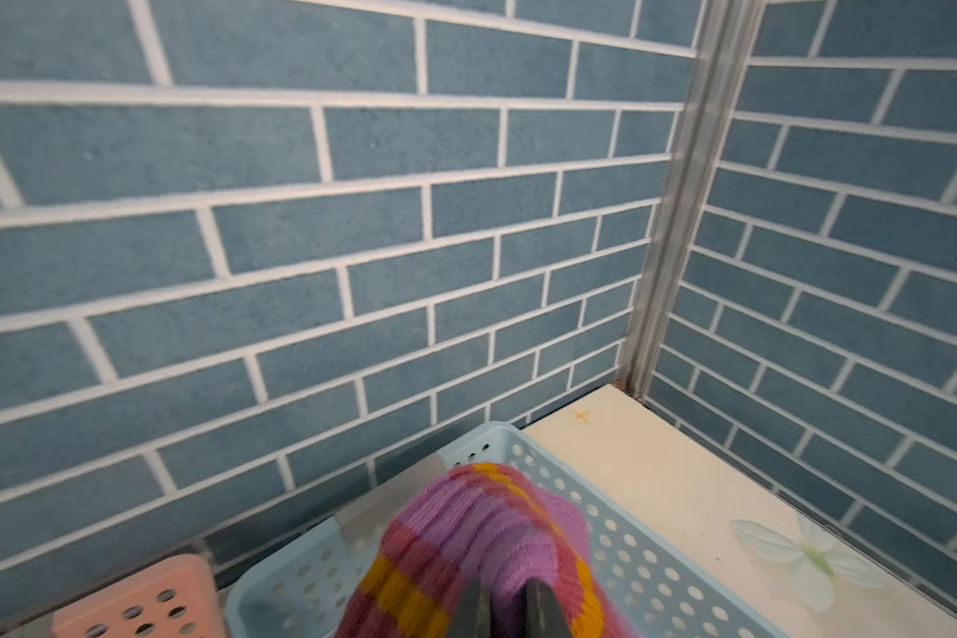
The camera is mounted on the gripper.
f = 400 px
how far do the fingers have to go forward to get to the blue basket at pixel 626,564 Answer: 12.2 cm
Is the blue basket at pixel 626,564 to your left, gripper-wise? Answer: No
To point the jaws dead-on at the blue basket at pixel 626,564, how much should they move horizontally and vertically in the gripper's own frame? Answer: 8.5 cm right / 15.7 cm down
